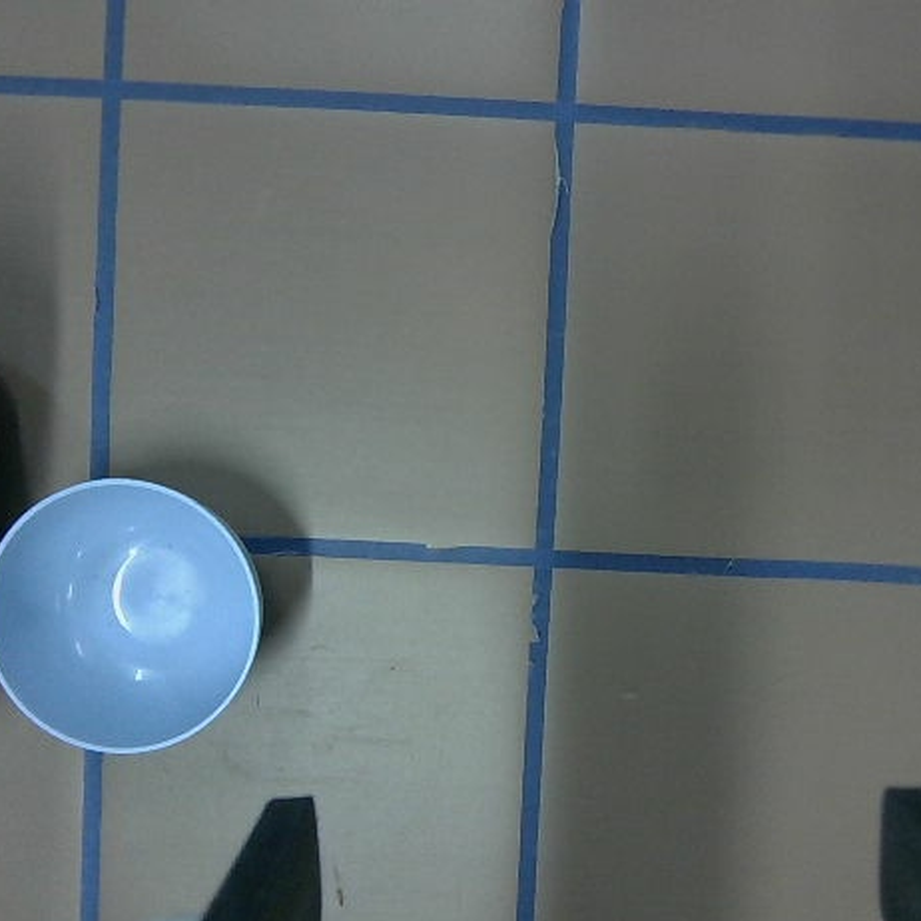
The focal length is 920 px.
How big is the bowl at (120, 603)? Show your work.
True size ≈ 13.5 cm
Edges: (22, 517), (218, 713)
Apparent size = √((218 - 22)² + (713 - 517)²) = 277 px
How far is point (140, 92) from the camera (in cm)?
48.6
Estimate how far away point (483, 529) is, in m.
0.50
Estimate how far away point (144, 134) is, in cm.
48.8
